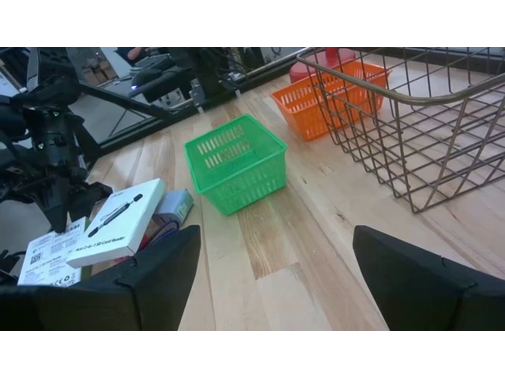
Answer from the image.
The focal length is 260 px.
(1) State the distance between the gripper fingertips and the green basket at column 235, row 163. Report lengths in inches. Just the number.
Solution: 12.3
